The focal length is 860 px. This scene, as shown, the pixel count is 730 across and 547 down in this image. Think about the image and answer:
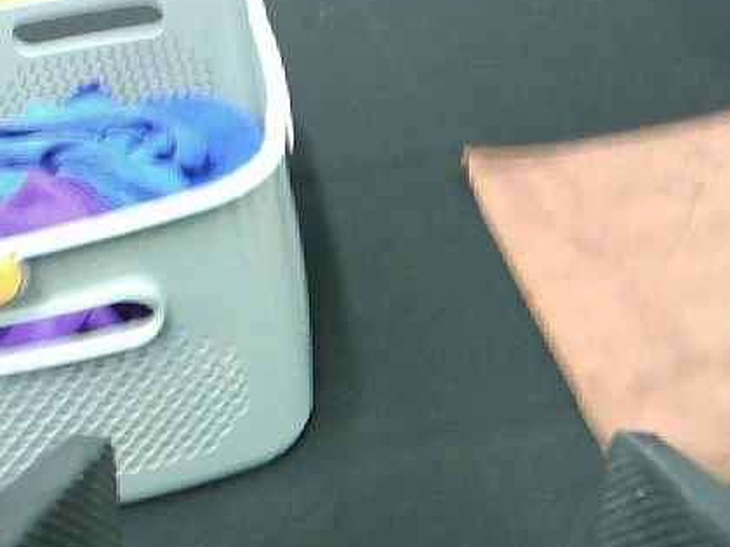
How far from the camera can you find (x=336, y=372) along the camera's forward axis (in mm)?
532

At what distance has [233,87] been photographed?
683mm

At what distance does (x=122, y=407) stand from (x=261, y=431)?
76 mm

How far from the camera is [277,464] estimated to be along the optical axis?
482mm

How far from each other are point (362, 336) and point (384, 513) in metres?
0.135

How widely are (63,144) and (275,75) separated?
0.671ft

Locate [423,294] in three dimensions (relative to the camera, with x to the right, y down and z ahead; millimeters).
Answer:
(40, 14, 582)

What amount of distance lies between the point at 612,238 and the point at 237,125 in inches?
11.07

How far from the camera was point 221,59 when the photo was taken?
0.677 m

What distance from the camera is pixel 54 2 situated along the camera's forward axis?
2.049 feet

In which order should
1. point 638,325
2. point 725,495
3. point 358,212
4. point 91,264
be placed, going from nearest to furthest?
point 725,495 < point 91,264 < point 638,325 < point 358,212

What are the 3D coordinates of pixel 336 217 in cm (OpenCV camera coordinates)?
(-2.2, -4.3, 65.8)

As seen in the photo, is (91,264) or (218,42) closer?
(91,264)

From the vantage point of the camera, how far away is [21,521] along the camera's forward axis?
0.091 metres

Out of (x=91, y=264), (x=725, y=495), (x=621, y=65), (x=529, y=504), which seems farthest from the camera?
(x=621, y=65)

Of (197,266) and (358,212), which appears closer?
(197,266)

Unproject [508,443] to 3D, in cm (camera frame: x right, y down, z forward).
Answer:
(8.0, 9.5, 48.0)

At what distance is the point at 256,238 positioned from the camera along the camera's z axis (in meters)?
0.387

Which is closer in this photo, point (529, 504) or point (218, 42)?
point (529, 504)

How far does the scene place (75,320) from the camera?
17.13 inches

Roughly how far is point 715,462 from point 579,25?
55.0 cm

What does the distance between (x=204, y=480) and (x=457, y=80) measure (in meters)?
0.486

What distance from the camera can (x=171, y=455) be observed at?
0.447m
